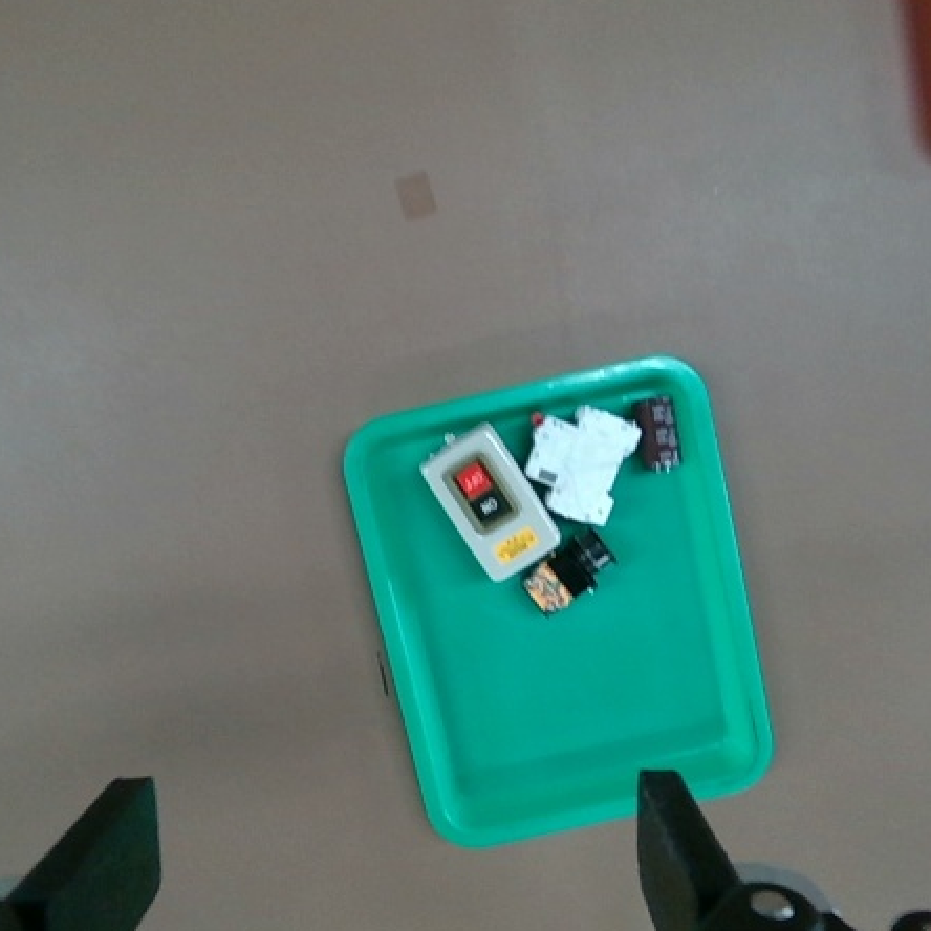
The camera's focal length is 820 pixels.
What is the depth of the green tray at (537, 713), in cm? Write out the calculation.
Physical size ≈ 32.9 cm
Edge pixels: (515, 386), (610, 818)
Size in pixels = √((610 − 515)² + (818 − 386)²) = 442 px
Distance from the camera = focal length × physical size / size in pixels = 820 × 32.9 / 442 = 61.0 cm
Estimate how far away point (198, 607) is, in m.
0.615
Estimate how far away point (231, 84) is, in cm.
56.9
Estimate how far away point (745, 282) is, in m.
0.588
